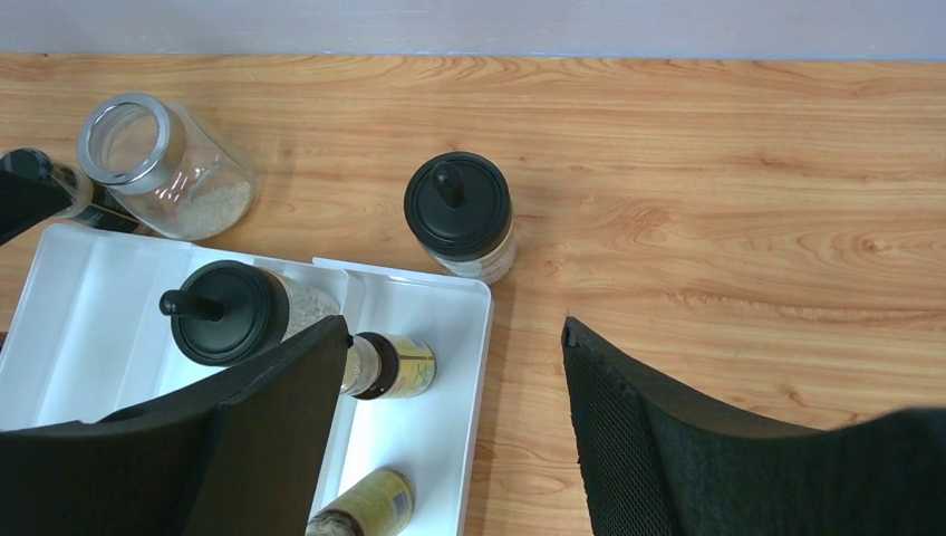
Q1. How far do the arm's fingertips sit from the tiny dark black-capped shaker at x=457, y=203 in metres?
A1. Approximately 0.131 m

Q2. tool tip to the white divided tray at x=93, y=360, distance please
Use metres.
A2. Approximately 0.400 m

